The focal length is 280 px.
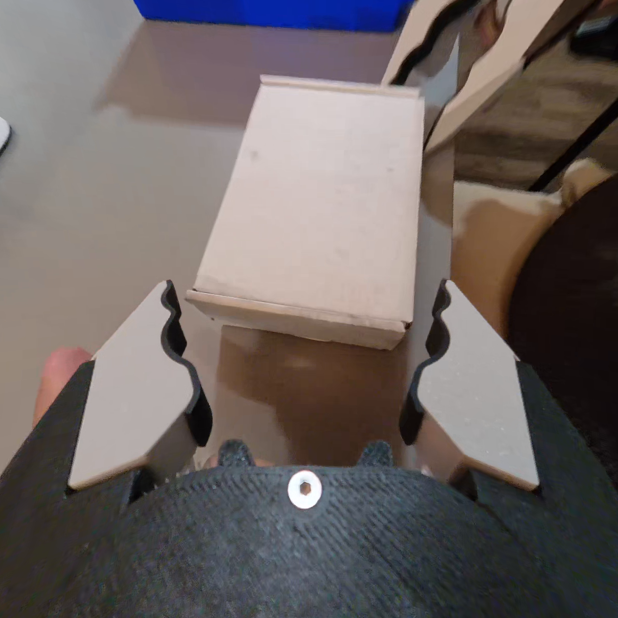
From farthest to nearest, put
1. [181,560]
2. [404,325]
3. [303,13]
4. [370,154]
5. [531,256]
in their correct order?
[303,13] > [531,256] > [370,154] > [404,325] > [181,560]

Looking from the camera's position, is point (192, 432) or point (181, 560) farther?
point (192, 432)

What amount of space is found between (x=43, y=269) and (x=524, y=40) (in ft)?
1.125

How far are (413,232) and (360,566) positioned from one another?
13.2 cm

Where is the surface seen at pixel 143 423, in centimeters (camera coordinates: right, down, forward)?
(-3.8, 2.6, 6.6)

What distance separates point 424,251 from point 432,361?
130mm

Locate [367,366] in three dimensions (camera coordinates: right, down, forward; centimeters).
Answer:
(3.6, 3.4, 17.2)

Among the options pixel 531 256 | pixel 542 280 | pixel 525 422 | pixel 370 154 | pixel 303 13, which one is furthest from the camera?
pixel 303 13

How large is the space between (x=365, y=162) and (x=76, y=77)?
0.318 meters

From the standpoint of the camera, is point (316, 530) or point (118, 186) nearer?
point (316, 530)

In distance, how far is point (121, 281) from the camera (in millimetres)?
197

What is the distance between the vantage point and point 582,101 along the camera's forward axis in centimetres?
116.2

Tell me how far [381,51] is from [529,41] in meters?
0.154

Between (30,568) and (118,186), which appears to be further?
(118,186)

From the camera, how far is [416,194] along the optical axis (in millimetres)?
146

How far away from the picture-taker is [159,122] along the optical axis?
243 mm

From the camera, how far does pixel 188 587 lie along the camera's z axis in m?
0.041

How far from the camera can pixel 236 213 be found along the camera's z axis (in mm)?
146

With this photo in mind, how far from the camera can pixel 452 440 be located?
6.3cm

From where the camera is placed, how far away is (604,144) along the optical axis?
3.584ft

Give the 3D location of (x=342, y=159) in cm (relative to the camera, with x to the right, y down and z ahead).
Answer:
(1.9, -8.5, 15.4)

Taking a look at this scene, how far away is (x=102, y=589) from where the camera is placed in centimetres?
4.1

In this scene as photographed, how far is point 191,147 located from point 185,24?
175 millimetres
